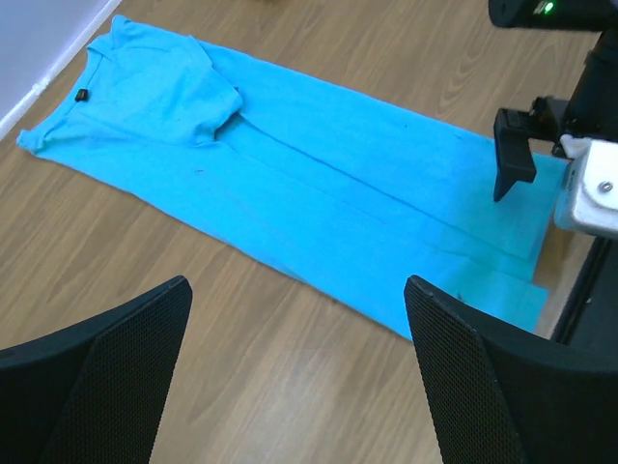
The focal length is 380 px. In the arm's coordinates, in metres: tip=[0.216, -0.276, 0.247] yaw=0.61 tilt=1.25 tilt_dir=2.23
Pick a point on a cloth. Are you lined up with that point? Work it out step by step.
Cloth: at (352, 192)
Spot straight below the gripper: (343, 342)
Offset right in the picture ≈ 0.016 m
Offset up in the picture ≈ 0.154 m
Picture right, in the arm's axes = (cos(yaw), sin(yaw)) = (cos(0.61), sin(0.61)) = (0.820, 0.573)
Picture up, in the arm's axes = (-sin(yaw), cos(yaw)) = (-0.573, 0.820)
Move = offset right × picture right + offset up × picture up = 0.016 × (0.820, 0.573) + 0.154 × (-0.573, 0.820) = (-0.075, 0.135) m
New position = tip + move = (0.216, -0.276) + (-0.075, 0.135) = (0.141, -0.141) m
Length of the move = √((-0.075)² + 0.135²) = 0.154 m
Lined up (within 0.02 m)? 0.154 ≥ 0.02, so no
